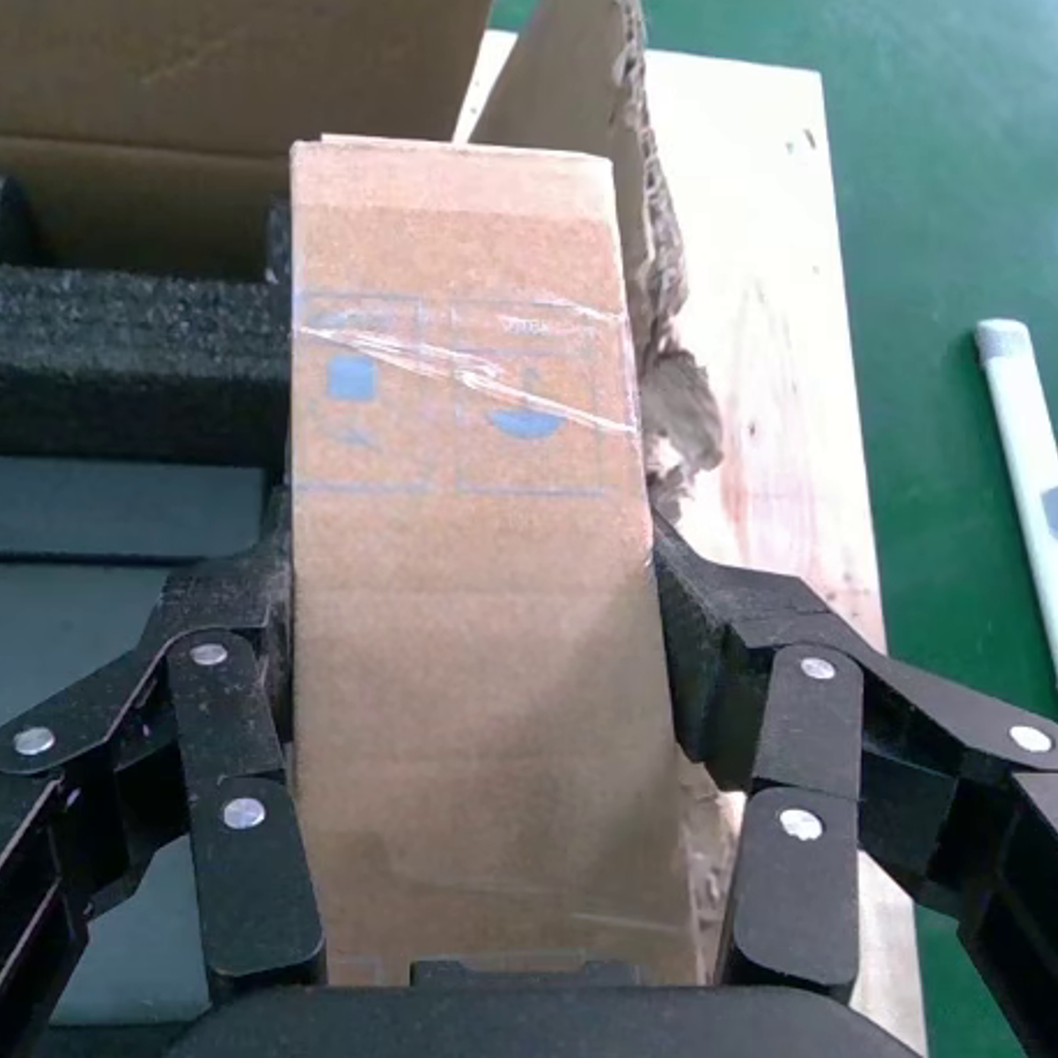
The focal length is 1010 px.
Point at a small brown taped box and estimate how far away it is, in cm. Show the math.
Position in the image: (485, 728)
Edge pixels: (295, 579), (648, 547)
Span in pixels = sqrt((648 - 295)^2 + (579 - 547)^2) = 354 px
Physical span ≈ 5.1 cm
Distance from the camera = focal length * physical span / span in pixels = 1010 * 5.1 / 354 = 14.6 cm
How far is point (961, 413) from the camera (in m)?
1.212
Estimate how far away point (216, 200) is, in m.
0.381
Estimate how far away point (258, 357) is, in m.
0.341
